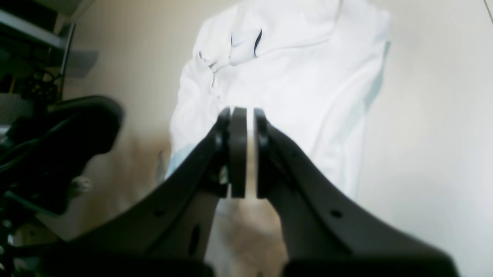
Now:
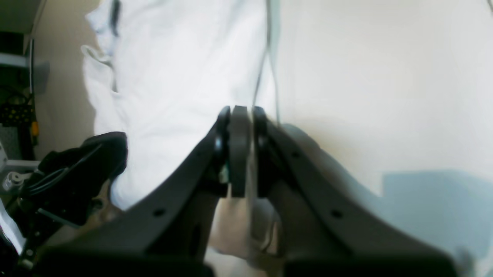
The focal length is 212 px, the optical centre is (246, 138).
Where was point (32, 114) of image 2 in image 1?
[59, 94]
